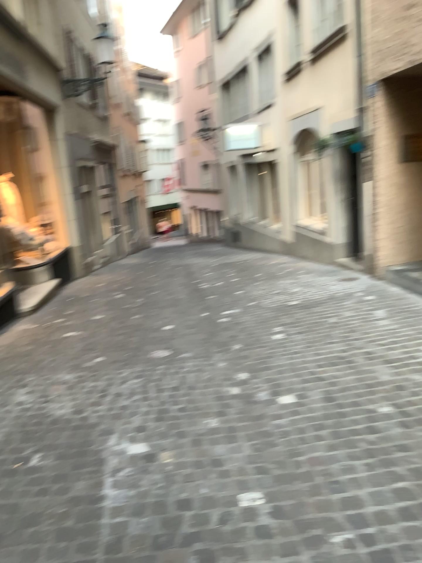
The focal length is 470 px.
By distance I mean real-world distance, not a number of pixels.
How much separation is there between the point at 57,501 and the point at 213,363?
1932 millimetres

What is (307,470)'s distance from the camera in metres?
2.39

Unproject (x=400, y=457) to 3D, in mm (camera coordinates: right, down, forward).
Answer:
(977, 922, 2443)

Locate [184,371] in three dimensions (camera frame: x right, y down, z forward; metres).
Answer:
(-0.22, 0.75, 3.84)

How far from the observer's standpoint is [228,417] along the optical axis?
300cm

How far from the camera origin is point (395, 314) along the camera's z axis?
4781 mm

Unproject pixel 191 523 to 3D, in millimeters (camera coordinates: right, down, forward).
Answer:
(-90, 1065, 2059)

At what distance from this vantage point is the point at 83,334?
16.4 ft

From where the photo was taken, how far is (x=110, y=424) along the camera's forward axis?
118 inches

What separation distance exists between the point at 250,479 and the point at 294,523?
0.35 metres

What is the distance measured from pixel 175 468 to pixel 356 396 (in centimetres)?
135

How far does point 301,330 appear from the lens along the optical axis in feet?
15.2

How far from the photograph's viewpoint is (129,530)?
2039 millimetres

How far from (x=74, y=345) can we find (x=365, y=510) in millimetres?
3275

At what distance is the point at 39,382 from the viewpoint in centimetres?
374

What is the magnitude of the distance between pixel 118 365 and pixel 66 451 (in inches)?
53.9

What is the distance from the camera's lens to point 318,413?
296cm
